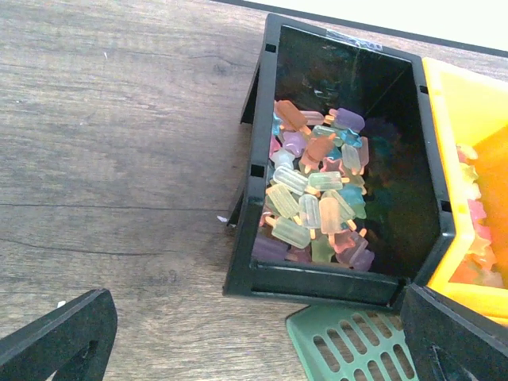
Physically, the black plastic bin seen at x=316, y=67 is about 174 millimeters in length.
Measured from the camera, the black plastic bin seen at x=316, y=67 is 232 millimeters away.
